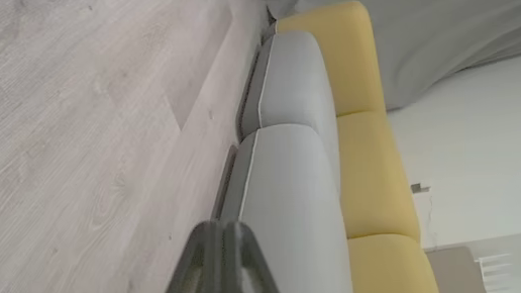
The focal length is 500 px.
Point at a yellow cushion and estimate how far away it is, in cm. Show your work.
Pixel: (339, 23)
Edges: (320, 8), (339, 115)
Size in the image = sqrt((339 - 320)^2 + (115 - 8)^2) = 109 px
True size ≈ 63.4 cm
Depth = focal length * true size / size in the image = 500 * 63.4 / 109 = 290.8 cm
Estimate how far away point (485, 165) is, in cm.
277.6
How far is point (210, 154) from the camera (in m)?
1.637
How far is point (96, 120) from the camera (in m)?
0.991
